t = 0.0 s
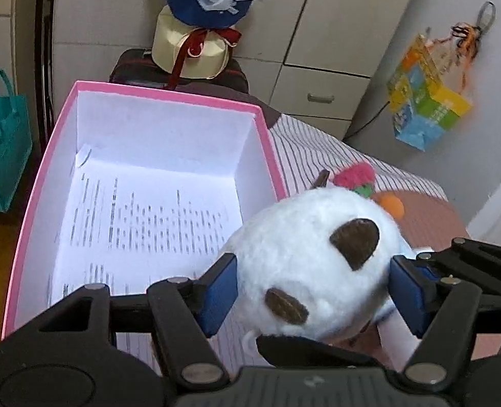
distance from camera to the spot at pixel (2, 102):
34.9 inches.
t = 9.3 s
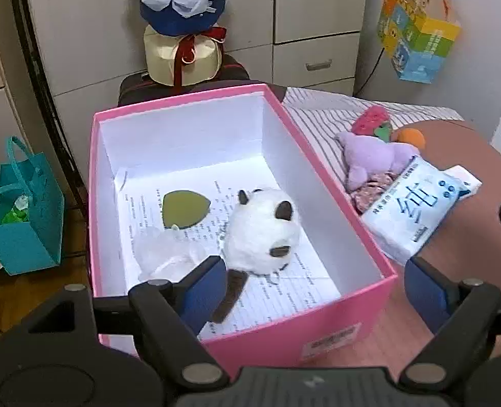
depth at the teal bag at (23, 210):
36.4 inches.
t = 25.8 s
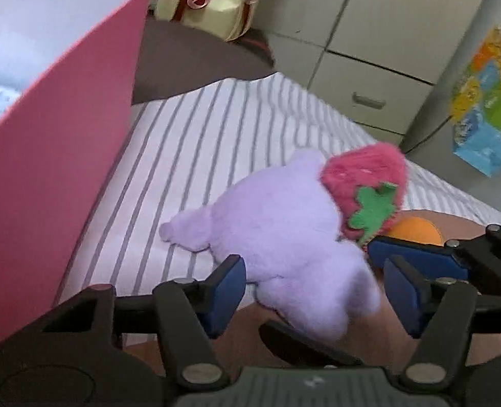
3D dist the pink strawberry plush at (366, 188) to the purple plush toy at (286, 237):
2.6 inches.
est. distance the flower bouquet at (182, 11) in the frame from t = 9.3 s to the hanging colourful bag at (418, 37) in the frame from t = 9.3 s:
22.2 inches.
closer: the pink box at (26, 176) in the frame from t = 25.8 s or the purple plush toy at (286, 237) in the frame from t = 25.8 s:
The pink box.
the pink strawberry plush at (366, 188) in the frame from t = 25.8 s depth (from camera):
8.7 inches.
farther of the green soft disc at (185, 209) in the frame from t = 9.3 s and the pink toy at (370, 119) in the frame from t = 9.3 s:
The pink toy.
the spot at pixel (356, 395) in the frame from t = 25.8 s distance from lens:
2.2 inches.
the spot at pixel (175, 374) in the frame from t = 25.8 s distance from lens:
2.7 inches.
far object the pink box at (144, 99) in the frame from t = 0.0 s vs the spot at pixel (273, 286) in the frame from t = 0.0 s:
The pink box at (144, 99) in the frame from t = 0.0 s.
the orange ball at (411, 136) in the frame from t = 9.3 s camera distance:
19.3 inches.
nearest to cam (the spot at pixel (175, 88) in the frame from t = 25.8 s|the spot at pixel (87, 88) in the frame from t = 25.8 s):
The spot at pixel (87, 88) in the frame from t = 25.8 s.
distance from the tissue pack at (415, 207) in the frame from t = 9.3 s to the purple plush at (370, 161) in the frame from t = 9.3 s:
3.4 inches.
